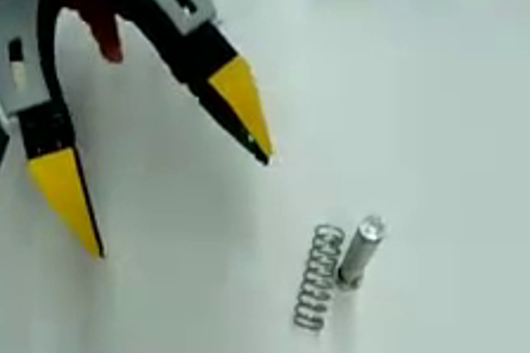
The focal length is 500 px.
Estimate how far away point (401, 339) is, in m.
0.24
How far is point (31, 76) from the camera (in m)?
0.18
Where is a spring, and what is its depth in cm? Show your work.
Pixel: (320, 271)
Endpoints: (307, 327), (332, 226)
Size in the image = √((332 - 307)² + (327 - 226)²) = 104 px
Real size ≈ 5.5 cm
Distance = focal length × real size / size in the image = 500 × 5.5 / 104 = 26.4 cm
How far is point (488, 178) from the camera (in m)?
0.30
